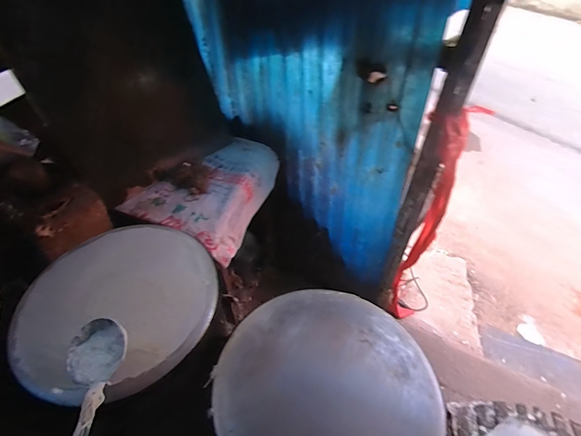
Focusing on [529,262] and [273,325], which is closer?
[273,325]

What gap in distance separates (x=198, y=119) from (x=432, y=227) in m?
0.894

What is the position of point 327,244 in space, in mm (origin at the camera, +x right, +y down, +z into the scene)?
(157, 114, 1480)

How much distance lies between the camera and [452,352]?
1.442m

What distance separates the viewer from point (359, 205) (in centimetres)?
121.4

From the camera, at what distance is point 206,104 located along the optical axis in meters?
1.233

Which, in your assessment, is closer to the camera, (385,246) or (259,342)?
(259,342)

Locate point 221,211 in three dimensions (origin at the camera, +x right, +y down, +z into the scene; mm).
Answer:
(-204, -19, 1007)

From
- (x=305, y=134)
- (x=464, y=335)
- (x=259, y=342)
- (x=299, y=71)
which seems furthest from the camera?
(x=464, y=335)

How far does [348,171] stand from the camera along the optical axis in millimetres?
1127

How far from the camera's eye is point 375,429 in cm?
55.1

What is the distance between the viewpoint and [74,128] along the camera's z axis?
1.063 meters

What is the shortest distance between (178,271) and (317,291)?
11.43 inches

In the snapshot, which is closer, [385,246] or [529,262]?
[385,246]

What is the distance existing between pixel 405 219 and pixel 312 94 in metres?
0.523

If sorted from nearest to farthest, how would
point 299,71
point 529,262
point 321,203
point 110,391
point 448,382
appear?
point 110,391, point 299,71, point 321,203, point 448,382, point 529,262

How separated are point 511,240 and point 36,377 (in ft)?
8.538

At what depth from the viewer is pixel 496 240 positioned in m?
2.345

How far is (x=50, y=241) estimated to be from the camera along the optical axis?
2.747ft

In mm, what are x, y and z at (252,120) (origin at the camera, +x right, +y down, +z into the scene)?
(-137, -349, 1235)

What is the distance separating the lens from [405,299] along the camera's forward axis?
5.660 feet

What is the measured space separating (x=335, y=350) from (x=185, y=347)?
10.39 inches

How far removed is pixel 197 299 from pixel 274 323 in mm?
156
